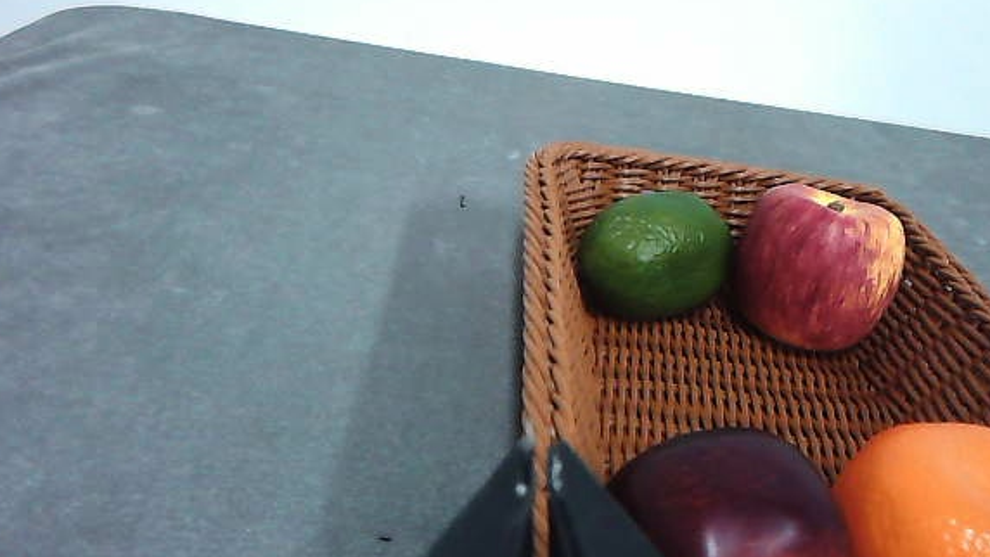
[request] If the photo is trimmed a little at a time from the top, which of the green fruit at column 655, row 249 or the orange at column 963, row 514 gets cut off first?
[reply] The green fruit
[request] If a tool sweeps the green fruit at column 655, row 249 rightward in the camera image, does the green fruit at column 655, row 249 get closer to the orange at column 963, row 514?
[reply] Yes
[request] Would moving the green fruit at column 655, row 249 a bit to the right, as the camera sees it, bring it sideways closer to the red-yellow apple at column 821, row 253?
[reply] Yes
